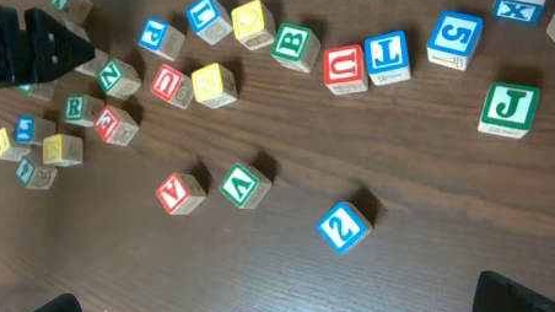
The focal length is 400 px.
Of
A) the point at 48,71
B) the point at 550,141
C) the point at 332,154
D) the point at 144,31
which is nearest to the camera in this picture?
the point at 550,141

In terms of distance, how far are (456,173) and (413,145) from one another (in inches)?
1.53

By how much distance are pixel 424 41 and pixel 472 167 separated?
110 millimetres

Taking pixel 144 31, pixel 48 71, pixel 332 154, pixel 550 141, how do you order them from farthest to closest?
pixel 144 31 → pixel 48 71 → pixel 332 154 → pixel 550 141

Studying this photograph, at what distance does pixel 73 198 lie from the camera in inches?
18.18

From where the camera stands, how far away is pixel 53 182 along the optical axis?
47.8 centimetres

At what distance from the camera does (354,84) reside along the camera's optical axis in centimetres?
32.4

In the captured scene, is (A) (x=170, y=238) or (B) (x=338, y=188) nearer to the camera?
(B) (x=338, y=188)

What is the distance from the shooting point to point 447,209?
30.8cm

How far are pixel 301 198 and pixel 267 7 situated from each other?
0.178m

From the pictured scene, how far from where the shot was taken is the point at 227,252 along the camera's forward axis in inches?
14.74

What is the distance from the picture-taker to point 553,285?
27.5cm

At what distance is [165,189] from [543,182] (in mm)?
310

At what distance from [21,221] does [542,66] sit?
1.886ft

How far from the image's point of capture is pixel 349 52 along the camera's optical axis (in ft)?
1.060

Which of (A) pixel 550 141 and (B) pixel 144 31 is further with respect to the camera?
(B) pixel 144 31

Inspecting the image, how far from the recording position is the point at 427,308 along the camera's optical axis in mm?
303

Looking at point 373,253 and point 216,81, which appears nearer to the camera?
point 373,253

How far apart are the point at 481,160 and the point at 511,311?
0.248 m

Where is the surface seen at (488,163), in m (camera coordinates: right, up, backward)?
(0.158, -0.006, -0.301)

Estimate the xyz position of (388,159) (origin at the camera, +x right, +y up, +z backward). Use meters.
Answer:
(0.091, -0.003, -0.330)

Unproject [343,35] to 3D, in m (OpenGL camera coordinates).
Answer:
(0.058, 0.107, -0.360)

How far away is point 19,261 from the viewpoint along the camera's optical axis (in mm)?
486
